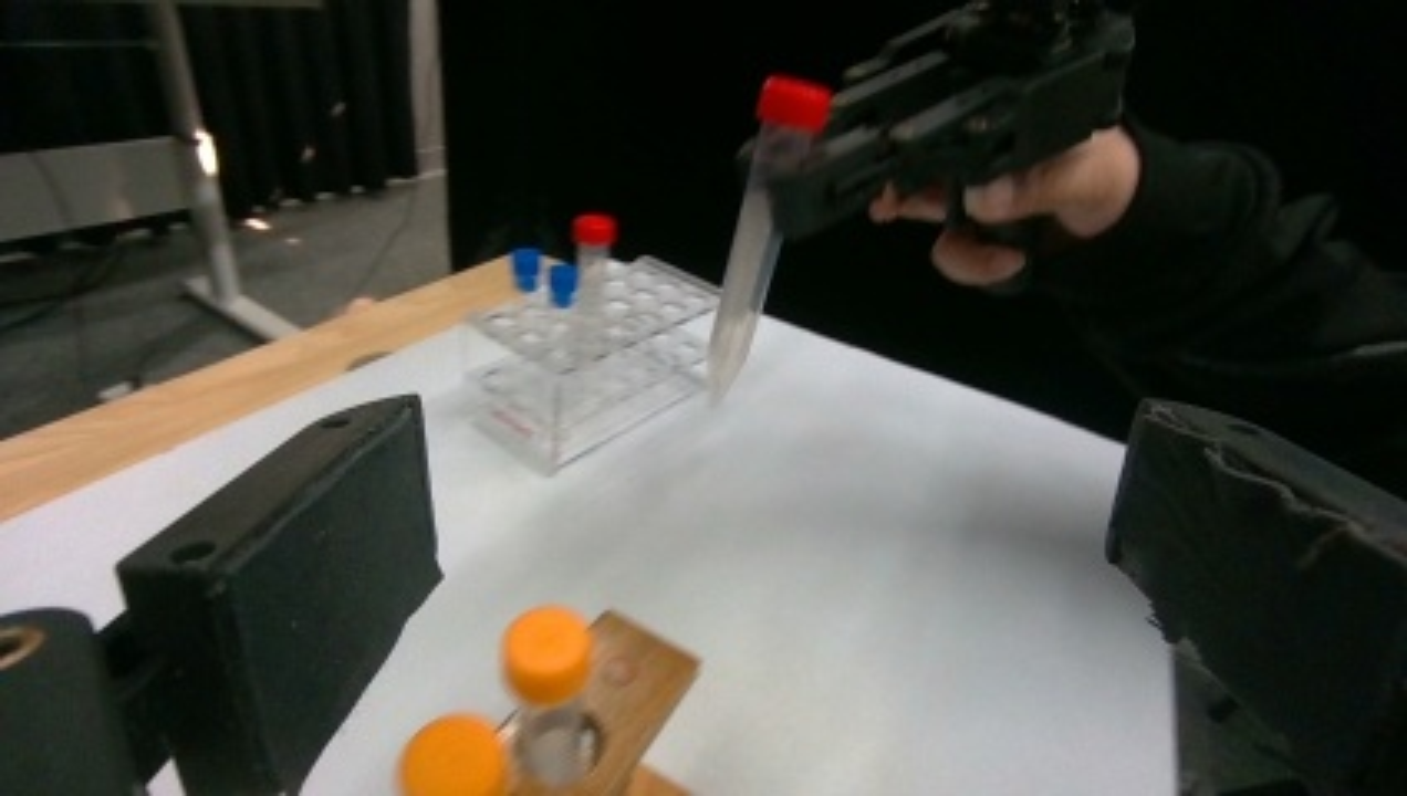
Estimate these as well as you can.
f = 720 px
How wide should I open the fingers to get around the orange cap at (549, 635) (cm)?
2 centimetres

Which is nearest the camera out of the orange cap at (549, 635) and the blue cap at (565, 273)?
the orange cap

